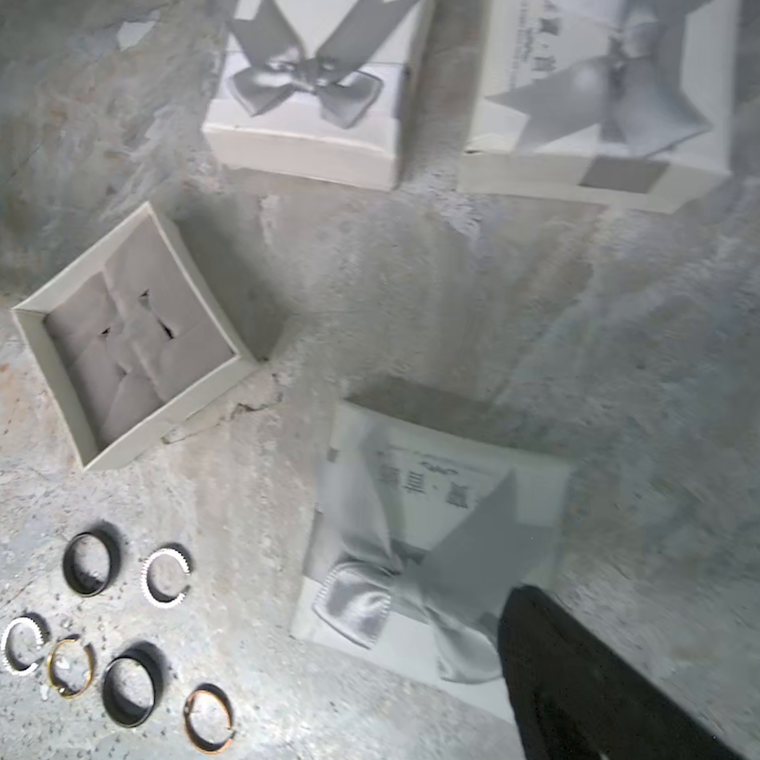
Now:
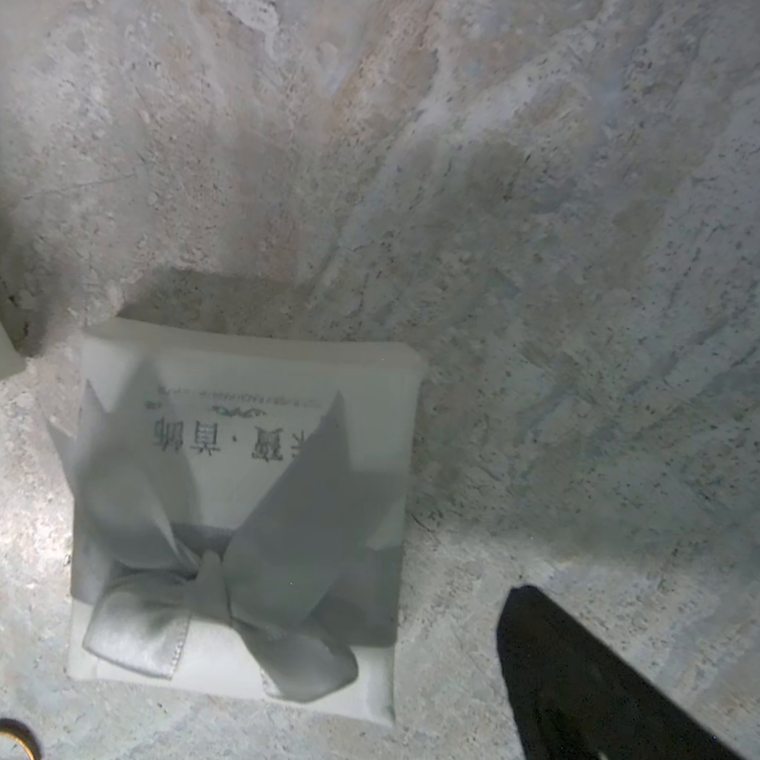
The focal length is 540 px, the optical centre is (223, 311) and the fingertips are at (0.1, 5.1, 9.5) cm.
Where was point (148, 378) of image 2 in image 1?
[380, 435]
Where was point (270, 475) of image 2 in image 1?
[457, 516]
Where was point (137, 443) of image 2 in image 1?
[367, 476]
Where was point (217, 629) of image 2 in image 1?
[412, 614]
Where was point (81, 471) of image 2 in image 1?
[325, 484]
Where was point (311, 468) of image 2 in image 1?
[487, 518]
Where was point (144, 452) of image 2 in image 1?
[371, 483]
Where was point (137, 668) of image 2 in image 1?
[347, 634]
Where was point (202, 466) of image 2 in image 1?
[410, 501]
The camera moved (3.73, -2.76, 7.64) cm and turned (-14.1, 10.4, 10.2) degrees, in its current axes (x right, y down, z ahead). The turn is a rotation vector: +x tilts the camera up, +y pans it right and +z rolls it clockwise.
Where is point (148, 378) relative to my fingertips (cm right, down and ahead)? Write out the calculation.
Match in image 1: (380, 435)
Lens distortion: small
Without the rotation = (380, 435) rotated by (14.1, -10.4, -10.2) degrees = (283, 279)
Disparity in x = 283 - 148 = 135 px
Pixels from centre = 283 - 223 = 60 px
Depth = (focal length × move right - pixels from centre × move ahead) / disparity = (540 × 3.73 - 60 × 7.64) / 135 = (2014.2 - 458.4) / 135 = 1555.8 / 135 = 11.5 cm
Right of the camera = (x - centre x) × depth / focal length = (148 - 223) × 11.5 / 540 = -1.6 cm
Down from the camera = (y - centre y) × depth / focal length = (378 - 311) × 11.5 / 540 = 1.4 cm
From the fingertips = (right, down, depth) - fingertips = (-1.6, 1.4, 11.5) - (0.1, 5.1, 9.5) = (-1.7, -3.7, 2.0) cm
Is that point where the fingertips would close? no
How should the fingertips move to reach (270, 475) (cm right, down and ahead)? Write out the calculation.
Match in image 1: (457, 516)
Lens distortion: small
Without the rotation = (457, 516) rotated by (14.1, -10.4, -10.2) degrees = (357, 336)
Disparity in y = 336 - 475 = -139 px
Pixels from centre = 336 - 311 = 25 px
Depth = (focal length × move down - pixels from centre × move ahead) / disparity = (540 × (-2.76) - 25 × 7.64) / (-139) = (-1490.4 - 191) / (-139) = -1681.4 / (-139) = 12.1 cm
Right of the camera ≈ 1.0 cm
Down from the camera ≈ 3.4 cm
From the fingertips = (right, down, depth) - fingertips = (1.0, 3.4, 12.1) - (0.1, 5.1, 9.5) = (0.9, -1.7, 2.6) cm
Is that point where the fingertips would close? no
